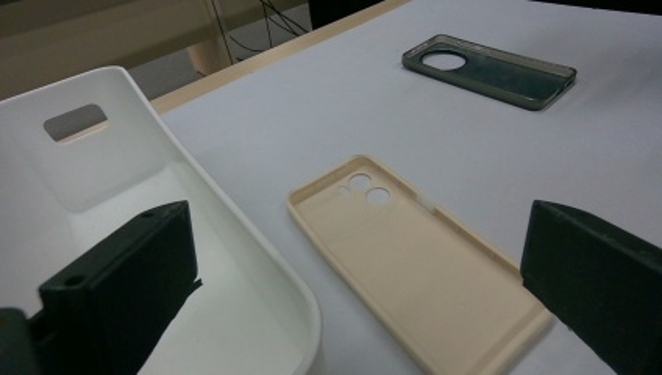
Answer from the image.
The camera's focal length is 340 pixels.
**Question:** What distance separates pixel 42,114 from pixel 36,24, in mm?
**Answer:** 1385 mm

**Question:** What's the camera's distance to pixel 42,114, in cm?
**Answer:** 23.9 cm

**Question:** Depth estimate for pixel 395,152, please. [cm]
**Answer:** 29.0 cm

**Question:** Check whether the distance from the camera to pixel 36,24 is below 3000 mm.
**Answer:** yes

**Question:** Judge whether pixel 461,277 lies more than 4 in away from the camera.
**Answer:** yes

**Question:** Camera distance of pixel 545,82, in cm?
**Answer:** 33.1 cm

